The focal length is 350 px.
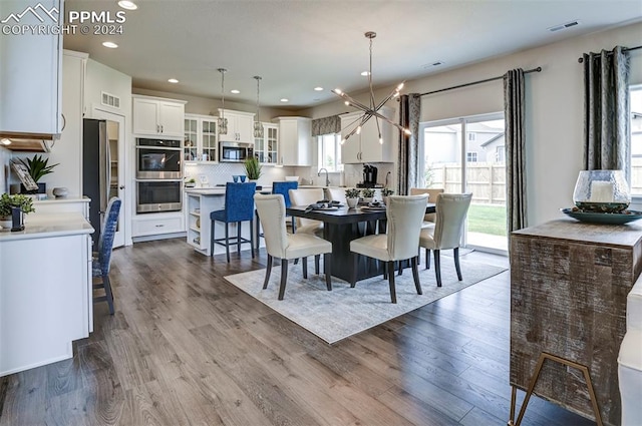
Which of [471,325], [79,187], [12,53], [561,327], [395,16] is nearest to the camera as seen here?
[561,327]

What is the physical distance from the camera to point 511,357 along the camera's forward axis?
1484 millimetres

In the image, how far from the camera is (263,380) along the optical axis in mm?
1927

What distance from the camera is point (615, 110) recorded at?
146 inches

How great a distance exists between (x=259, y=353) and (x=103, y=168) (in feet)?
13.4

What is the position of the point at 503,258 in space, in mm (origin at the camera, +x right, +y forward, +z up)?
(2573, 4879, -638)

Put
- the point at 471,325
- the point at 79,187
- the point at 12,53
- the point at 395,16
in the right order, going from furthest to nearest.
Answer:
the point at 79,187 > the point at 395,16 > the point at 471,325 > the point at 12,53

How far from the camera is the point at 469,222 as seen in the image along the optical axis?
18.2ft

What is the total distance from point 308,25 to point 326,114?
13.5ft

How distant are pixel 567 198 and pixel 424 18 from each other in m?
2.78

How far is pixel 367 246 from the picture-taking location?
3.27 m

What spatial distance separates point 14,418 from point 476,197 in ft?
18.2

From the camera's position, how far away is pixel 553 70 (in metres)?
4.29

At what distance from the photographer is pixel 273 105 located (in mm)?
8102

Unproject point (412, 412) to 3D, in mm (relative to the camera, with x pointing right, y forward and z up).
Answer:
(441, 1657, -958)

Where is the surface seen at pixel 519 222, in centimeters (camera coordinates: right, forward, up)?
(260, 453, -12)

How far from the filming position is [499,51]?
4.55 m

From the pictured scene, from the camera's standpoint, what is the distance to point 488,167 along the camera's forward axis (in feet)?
17.0

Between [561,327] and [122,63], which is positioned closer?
[561,327]

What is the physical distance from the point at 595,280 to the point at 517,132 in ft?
12.7

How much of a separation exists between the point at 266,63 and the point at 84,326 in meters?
4.11

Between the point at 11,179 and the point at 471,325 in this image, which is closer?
the point at 471,325

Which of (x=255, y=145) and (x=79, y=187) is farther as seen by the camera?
(x=255, y=145)
